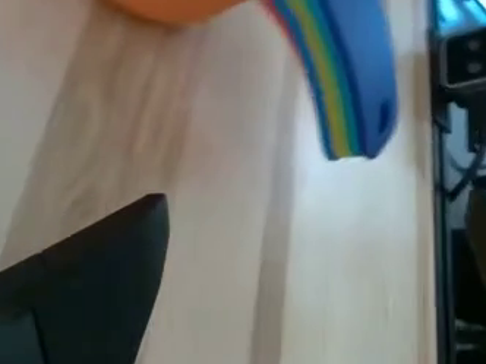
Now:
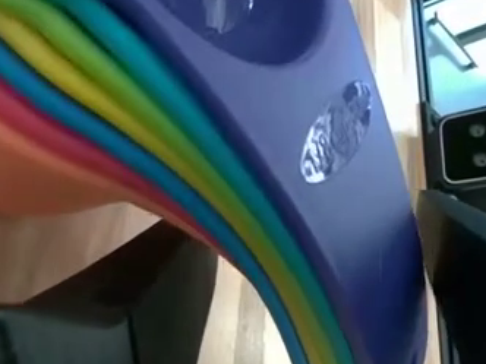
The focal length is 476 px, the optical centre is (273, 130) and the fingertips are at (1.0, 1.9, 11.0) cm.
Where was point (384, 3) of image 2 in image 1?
out of view
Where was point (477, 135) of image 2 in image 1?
[473, 48]
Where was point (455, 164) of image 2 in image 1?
[454, 72]
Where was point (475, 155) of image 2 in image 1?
[469, 64]
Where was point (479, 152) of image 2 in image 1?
[473, 61]
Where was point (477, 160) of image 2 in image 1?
[471, 67]
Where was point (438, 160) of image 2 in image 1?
[440, 70]
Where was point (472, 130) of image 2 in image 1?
[469, 45]
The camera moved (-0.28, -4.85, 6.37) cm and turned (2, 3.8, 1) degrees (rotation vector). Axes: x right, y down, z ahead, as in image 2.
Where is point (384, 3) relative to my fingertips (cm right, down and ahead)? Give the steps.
In image 1: out of view, so can't triangulate
Estimated depth ≈ 30.9 cm
Right of the camera = (x - centre x) * depth / focal length = (384 - 273) * 30.9 / 476 = 7.2 cm
Down from the camera = (y - centre y) * depth / focal length = (3 - 130) * 30.9 / 476 = -8.2 cm
From the fingertips = (right, down, depth) - fingertips = (7.2, -8.2, 30.9) - (1.0, 1.9, 11.0) = (6.2, -10.1, 19.9) cm
Between the fingers? no
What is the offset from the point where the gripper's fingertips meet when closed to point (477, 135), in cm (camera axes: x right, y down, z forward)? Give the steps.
In image 1: (473, 48)
Lens distortion: small
With the camera's turn undone = (473, 48) rotated by (-2, -3.8, -1) degrees = (435, 64)
Shift in y = 64 - 135 = -71 px
Pixels from centre = 64 - 130 = -66 px
Depth = (focal length * move down - pixels from centre * move ahead) / shift = (476 * (-4.85) - (-66) * 6.37) / (-71) = (-2308.6 - (-420.42)) / (-71) = -1888.18 / (-71) = 26.6 cm
Right of the camera = (x - centre x) * depth / focal length = (477 - 273) * 26.6 / 476 = 11.4 cm
Down from the camera = (y - centre y) * depth / focal length = (135 - 130) * 26.6 / 476 = 0.3 cm
From the fingertips = (right, down, depth) - fingertips = (11.4, 0.3, 26.6) - (1.0, 1.9, 11.0) = (10.4, -1.6, 15.6) cm
Between the fingers? no
